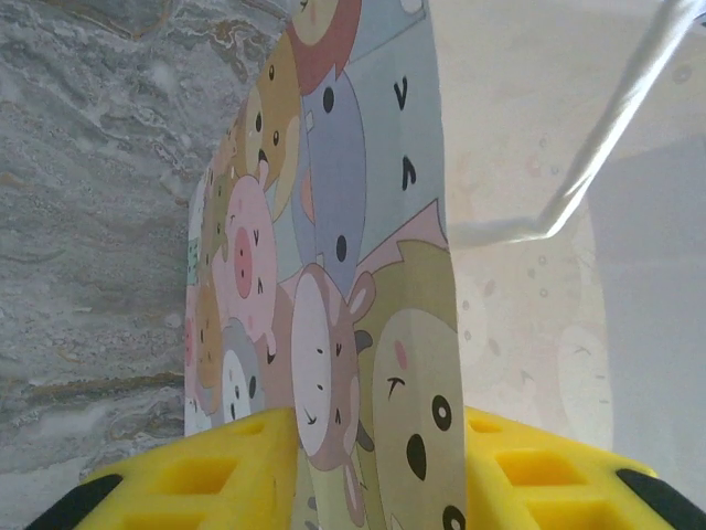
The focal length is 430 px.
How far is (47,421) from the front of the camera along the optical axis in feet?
0.844

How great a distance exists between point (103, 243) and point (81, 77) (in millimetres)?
109

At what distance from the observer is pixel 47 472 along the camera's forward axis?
0.838 ft

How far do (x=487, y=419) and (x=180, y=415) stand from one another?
26.7 cm

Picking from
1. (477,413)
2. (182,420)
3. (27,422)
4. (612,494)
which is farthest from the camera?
(182,420)

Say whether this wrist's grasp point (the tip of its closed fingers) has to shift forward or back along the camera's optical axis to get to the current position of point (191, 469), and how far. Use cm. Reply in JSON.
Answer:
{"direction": "back", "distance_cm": 2.3}

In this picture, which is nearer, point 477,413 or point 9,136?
point 477,413

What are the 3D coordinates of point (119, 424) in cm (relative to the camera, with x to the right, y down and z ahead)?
(-15.3, 10.2, 27.5)

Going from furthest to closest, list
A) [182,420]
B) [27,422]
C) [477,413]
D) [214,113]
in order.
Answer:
[214,113] > [182,420] > [27,422] > [477,413]

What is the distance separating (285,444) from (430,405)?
0.111ft

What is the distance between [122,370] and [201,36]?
0.801ft

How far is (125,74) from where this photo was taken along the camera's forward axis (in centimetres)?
29.2

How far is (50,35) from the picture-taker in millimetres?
273

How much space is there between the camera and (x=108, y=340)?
276 millimetres

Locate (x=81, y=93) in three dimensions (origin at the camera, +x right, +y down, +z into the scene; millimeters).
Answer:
(-181, -112, 279)

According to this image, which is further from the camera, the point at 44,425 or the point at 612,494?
the point at 44,425

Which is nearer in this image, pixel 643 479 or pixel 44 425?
pixel 643 479

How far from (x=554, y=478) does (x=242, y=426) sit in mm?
54

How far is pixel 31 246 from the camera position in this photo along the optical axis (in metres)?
0.260

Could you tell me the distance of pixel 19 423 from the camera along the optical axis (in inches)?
9.86

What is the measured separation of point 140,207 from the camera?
0.291 meters

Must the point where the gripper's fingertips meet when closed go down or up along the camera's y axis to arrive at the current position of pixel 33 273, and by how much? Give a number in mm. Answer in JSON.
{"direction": "up", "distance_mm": 30}

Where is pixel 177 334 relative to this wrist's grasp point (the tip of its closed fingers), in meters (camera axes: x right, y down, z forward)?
(-0.126, 0.012, 0.203)

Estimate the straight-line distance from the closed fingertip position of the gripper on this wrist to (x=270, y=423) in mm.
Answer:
22

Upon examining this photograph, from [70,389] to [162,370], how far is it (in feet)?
0.174

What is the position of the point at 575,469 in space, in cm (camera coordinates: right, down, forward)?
(3.2, 3.0, 6.4)

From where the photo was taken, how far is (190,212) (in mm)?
296
